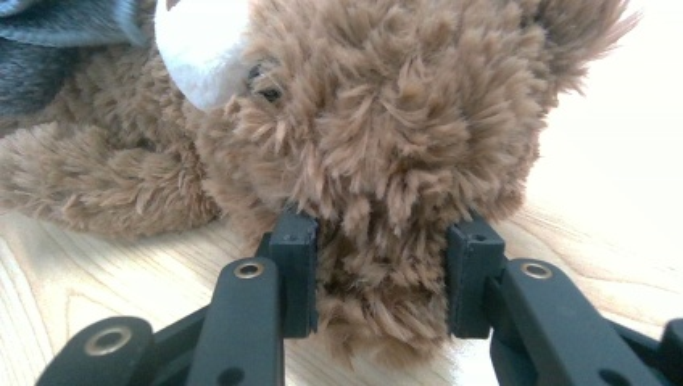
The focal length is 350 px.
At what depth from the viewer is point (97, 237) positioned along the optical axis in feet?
0.601

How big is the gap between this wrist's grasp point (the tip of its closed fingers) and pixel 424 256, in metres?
0.033

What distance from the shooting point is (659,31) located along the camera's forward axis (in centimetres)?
23.6

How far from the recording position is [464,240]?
0.242 feet

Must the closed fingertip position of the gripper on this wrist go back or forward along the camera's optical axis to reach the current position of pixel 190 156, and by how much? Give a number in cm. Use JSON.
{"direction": "forward", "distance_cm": 5.0}

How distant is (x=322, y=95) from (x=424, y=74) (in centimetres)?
2.2

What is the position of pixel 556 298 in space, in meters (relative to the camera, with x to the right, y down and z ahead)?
(0.038, 0.019, 0.061)

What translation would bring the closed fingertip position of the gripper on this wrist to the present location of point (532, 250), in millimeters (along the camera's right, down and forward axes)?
(66, 16, 23)

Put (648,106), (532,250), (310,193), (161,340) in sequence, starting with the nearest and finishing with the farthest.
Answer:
(161,340)
(310,193)
(532,250)
(648,106)

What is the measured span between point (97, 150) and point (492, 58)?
158mm

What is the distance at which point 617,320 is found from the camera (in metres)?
0.112

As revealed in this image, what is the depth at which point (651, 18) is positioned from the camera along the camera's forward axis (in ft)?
0.820

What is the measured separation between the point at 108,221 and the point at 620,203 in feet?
0.717

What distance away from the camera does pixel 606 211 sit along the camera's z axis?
0.466ft

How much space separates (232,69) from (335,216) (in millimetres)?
43

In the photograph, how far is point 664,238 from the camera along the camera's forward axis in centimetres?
12.9

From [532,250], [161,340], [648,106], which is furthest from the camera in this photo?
[648,106]

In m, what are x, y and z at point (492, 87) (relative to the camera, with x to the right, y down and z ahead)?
(0.033, -0.023, 0.076)

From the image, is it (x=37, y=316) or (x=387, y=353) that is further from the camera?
(x=37, y=316)

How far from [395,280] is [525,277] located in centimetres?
2.8

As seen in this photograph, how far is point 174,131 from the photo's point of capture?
0.145 metres

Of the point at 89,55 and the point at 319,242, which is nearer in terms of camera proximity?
the point at 319,242

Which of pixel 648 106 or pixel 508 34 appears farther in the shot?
pixel 648 106

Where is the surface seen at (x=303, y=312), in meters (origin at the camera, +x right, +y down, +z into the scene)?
(-0.008, 0.026, 0.077)

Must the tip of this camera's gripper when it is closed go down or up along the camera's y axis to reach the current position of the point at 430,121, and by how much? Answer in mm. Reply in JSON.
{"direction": "up", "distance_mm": 22}

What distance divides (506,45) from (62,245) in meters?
0.220

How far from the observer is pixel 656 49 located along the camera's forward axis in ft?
0.724
